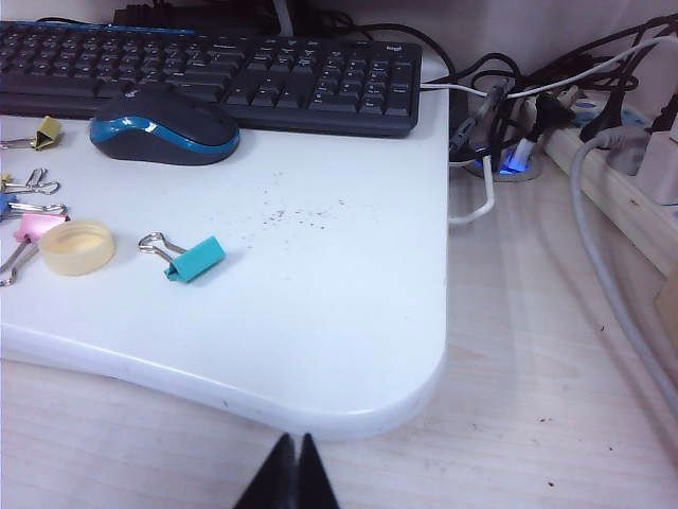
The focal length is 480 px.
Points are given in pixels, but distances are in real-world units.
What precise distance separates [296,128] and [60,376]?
0.726 feet

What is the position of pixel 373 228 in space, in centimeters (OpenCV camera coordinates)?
(1.6, -1.4, 27.1)

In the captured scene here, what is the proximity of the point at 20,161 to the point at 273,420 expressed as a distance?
0.874 feet

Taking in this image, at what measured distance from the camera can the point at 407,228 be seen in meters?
0.27

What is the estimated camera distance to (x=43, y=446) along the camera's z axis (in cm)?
22.9

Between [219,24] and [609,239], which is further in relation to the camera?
[219,24]

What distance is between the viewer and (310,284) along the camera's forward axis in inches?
9.25

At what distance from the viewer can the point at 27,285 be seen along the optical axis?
23.1 cm

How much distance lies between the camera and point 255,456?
0.23 meters

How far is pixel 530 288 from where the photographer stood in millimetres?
322

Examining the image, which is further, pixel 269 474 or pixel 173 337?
pixel 173 337

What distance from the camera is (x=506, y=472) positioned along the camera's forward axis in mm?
224

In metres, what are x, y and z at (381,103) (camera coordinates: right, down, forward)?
(0.027, -0.111, 0.358)

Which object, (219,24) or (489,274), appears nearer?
(489,274)

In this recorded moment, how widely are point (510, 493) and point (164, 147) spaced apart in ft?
0.91

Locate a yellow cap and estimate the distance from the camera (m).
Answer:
(76, 245), 0.247 m

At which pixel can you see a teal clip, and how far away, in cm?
(194,259), 23.1 cm

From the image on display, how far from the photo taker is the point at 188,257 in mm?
229

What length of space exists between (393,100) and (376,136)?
0.099 feet
